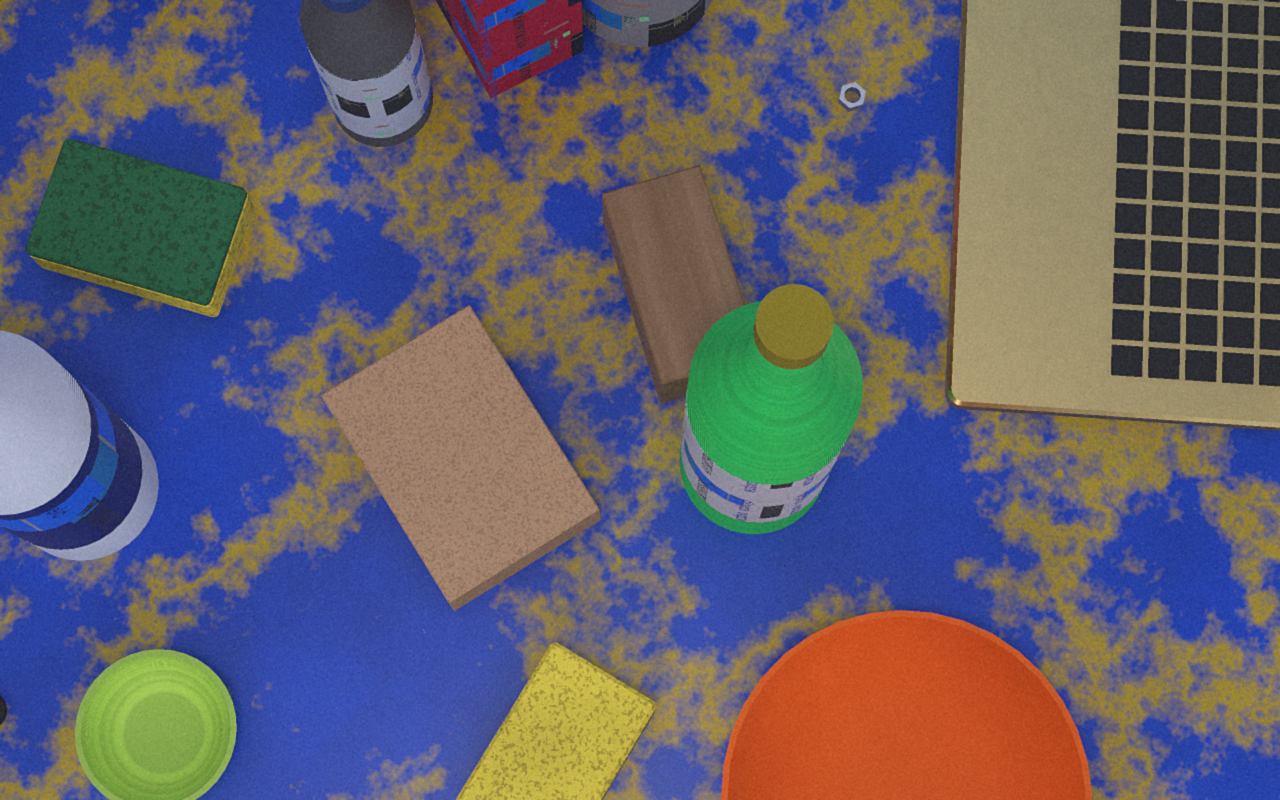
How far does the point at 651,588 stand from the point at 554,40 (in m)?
0.29

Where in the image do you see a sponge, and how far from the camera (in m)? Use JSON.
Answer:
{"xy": [140, 227], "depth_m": 1.165}

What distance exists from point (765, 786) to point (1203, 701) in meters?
0.23

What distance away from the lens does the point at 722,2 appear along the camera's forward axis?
4.017ft

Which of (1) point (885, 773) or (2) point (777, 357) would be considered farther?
(1) point (885, 773)

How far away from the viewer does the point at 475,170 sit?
3.952 feet

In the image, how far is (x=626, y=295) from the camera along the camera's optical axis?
118.9cm

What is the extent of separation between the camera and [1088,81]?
120.3 centimetres

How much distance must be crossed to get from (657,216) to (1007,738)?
1.027 feet

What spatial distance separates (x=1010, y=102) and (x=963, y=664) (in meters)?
0.30

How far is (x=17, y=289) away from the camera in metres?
1.19

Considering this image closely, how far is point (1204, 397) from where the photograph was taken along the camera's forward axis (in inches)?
46.02

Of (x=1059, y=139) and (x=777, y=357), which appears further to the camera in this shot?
(x=1059, y=139)

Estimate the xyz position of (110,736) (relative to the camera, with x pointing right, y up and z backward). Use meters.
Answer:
(-0.263, -0.167, -1.136)

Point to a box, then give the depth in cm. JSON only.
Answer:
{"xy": [462, 457], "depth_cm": 113.6}

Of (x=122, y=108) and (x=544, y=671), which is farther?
(x=122, y=108)

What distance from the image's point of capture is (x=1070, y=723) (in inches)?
43.50

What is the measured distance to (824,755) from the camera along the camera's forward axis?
3.736 ft

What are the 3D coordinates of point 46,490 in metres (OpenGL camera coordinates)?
(-0.260, -0.040, -1.001)
